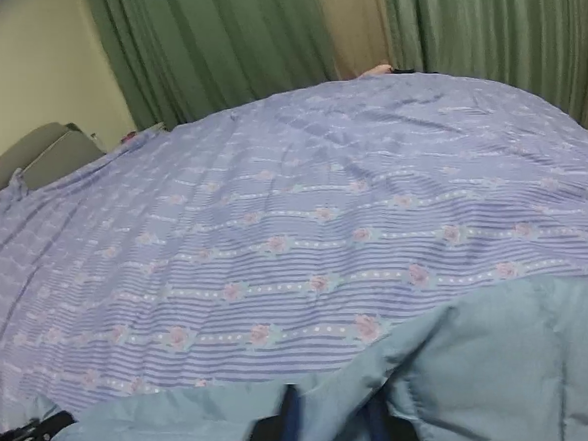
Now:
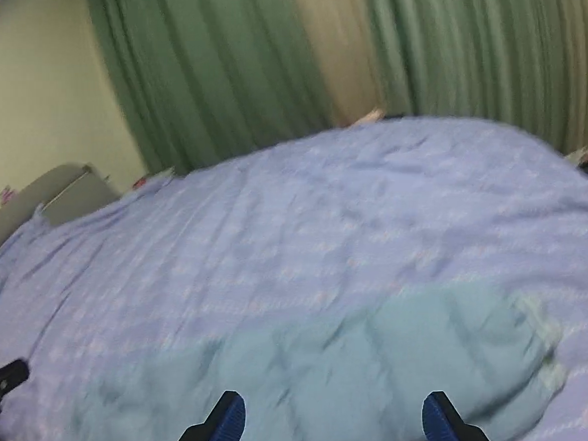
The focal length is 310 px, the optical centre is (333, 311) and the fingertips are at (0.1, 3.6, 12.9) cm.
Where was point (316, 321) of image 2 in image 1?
[313, 319]
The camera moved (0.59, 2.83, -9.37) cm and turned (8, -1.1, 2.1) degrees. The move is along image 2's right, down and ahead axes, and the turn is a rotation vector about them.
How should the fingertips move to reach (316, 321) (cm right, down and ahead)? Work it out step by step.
Match in image 1: (313, 319)
Lens distortion: small
Corrected for the turn = (313, 319) rotated by (-8, 1.1, -2.1) degrees = (320, 363)
Shift in y = 363 − 321 = 42 px
Pixels from centre = 363 − 311 = 52 px
Depth = (focal length × move down − pixels from centre × move ahead) ÷ shift = (310 × 2.83 − 52 × (-9.37)) ÷ 42 = (877.3 − (-487.24)) ÷ 42 = 1364.54 ÷ 42 = 32.5 cm
Right of the camera = (x − centre x) × depth ÷ focal length = (316 − 333) × 32.5 ÷ 310 = -1.8 cm
Down from the camera = (y − centre y) × depth ÷ focal length = (321 − 311) × 32.5 ÷ 310 = 1.0 cm
Offset = (right, down, depth) − fingertips = (-1.8, 1.0, 32.5) − (0.1, 3.6, 12.9) = (-1.9, -2.6, 19.6) cm
Between the fingers? no
